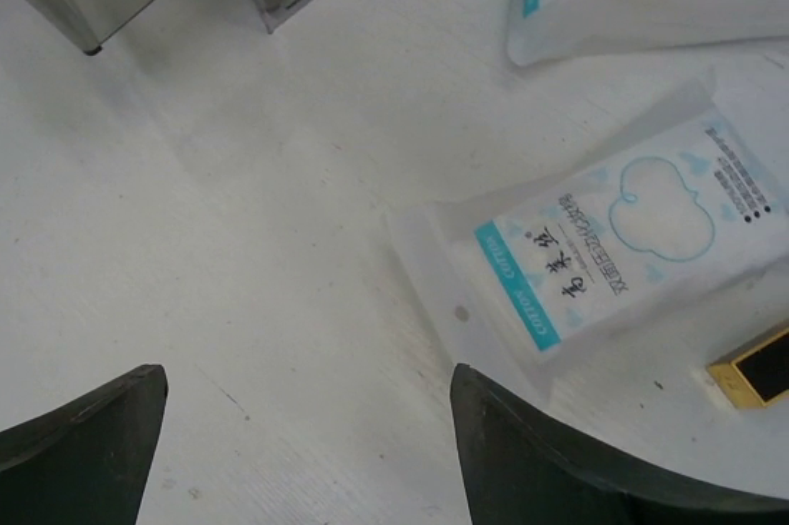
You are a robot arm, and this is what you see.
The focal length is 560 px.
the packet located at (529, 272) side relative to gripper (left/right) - Right
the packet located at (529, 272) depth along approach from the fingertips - 0.088 meters
